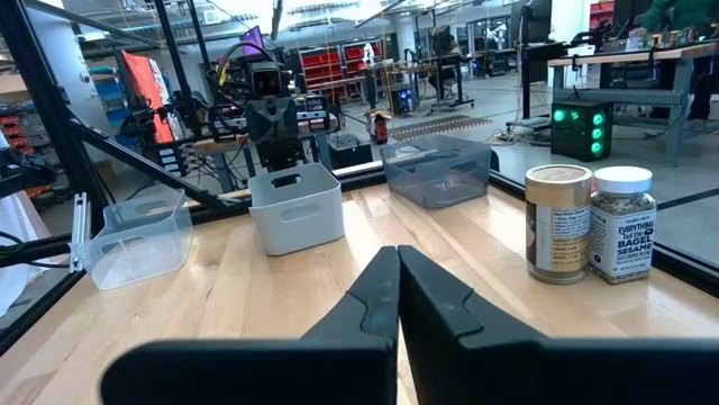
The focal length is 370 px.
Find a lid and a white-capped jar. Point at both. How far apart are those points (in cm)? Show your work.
Lid: at (622, 179), depth ~ 32.4 cm
White-capped jar: at (622, 203), depth ~ 33.2 cm
Gap across the image ~ 2.2 cm
Depth gap = 33.2 - 32.4 = 0.8 cm
Distance = sqrt(gap across the image**2 + depth gap**2) = sqrt(2.2**2 + 0.8**2) = 2.3 cm
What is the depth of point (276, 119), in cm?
52.2
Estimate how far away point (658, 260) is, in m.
0.37
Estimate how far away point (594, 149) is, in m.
3.29
